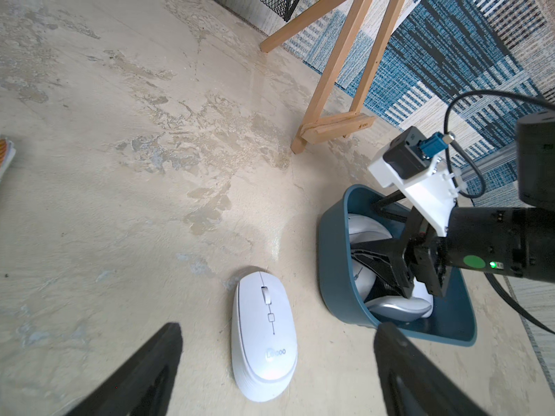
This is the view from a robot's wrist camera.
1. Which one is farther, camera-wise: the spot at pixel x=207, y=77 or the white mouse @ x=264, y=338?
The spot at pixel x=207, y=77.
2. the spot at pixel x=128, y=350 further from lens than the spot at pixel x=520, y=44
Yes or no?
No.
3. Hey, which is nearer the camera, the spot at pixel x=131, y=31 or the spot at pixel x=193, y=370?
The spot at pixel x=193, y=370.
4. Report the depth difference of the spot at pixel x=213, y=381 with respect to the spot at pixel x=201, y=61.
-13.9 cm.
